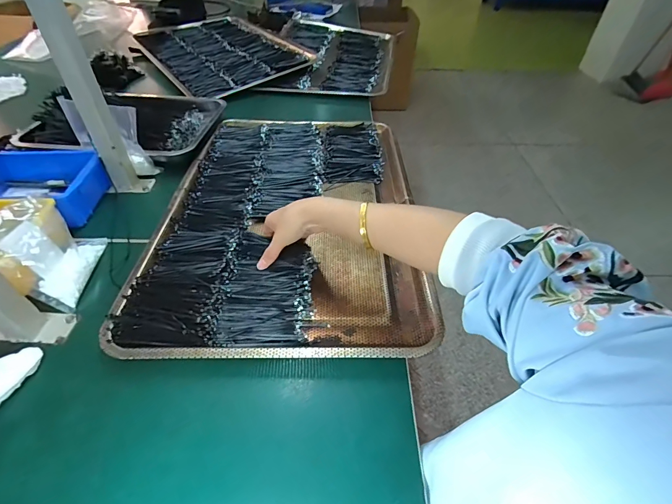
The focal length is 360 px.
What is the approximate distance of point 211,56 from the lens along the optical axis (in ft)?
3.458

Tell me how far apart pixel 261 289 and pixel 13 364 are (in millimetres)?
276

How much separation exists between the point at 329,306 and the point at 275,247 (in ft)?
0.339

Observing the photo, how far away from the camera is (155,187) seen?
25.20 inches

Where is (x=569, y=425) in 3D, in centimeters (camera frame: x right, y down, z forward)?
(12.5, 9.2, 19.1)

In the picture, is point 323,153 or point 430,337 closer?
point 430,337

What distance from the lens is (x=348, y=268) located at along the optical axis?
50.0 centimetres

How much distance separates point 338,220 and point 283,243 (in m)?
0.086

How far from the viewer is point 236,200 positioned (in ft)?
1.952

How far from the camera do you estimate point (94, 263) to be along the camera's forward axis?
1.611 ft

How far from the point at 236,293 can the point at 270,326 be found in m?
0.066

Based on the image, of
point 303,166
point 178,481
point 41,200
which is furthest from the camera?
point 303,166

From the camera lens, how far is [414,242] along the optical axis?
35.8cm

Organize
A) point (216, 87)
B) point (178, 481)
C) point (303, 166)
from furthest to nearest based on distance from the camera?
point (216, 87) → point (303, 166) → point (178, 481)

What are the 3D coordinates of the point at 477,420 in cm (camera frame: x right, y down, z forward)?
(10.9, 13.0, 27.6)

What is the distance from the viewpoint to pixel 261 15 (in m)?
1.313

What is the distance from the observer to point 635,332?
19.0cm

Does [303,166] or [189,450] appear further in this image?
[303,166]

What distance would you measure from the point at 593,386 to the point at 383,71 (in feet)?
3.394

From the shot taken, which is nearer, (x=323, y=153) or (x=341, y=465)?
(x=341, y=465)

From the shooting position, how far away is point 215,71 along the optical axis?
982 mm

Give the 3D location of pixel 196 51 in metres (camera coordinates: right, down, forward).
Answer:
(-0.422, -0.607, 1.082)

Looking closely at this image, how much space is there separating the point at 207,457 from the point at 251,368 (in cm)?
8.7
